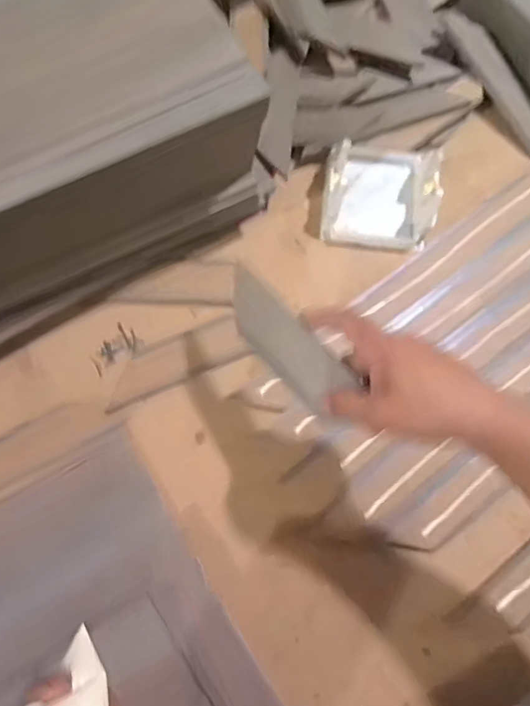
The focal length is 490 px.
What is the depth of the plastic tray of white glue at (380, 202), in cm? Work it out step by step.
Edges: (321, 195), (442, 195)
Actual size ≈ 12.8 cm
Size in pixels = 442 − 321 = 121 px
Depth = focal length × actual size / size in pixels = 490 × 12.8 / 121 = 51.8 cm
